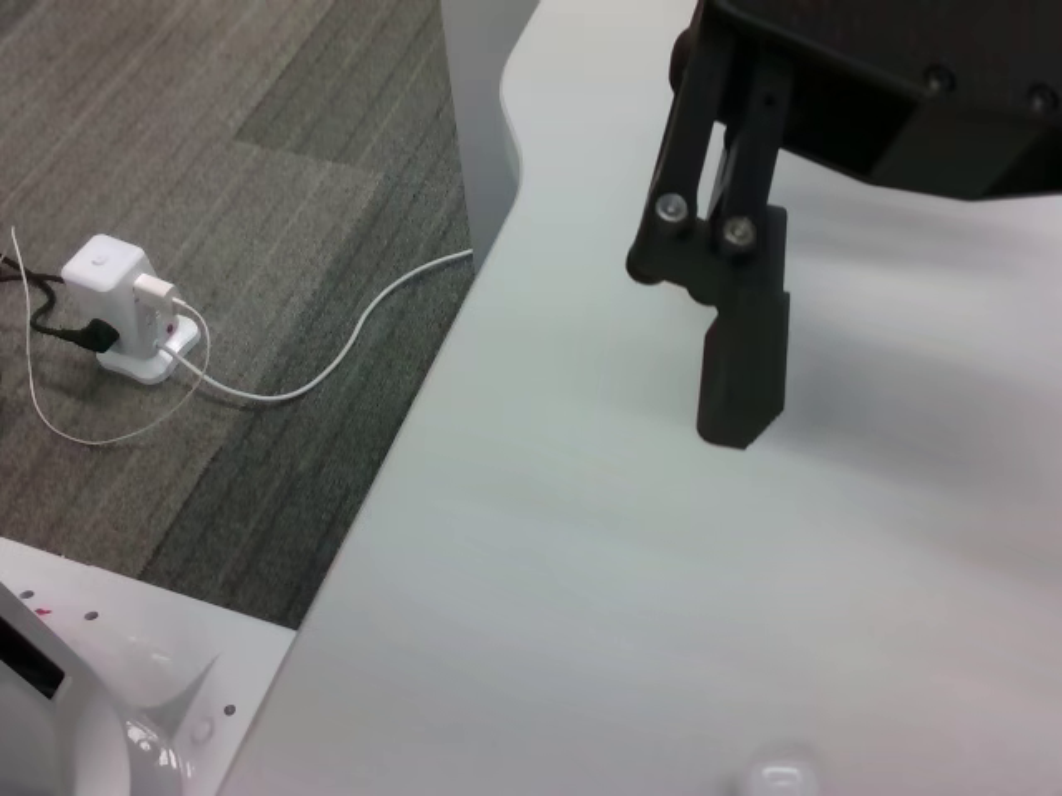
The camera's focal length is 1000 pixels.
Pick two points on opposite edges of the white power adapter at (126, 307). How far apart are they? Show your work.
True span ≈ 18.9 cm
Endpoints: (88, 242), (167, 376)
Span in pixels = √((167 - 88)² + (376 - 242)²) = 156 px
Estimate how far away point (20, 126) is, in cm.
152.2
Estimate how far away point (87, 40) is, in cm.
163.7
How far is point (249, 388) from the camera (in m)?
1.220
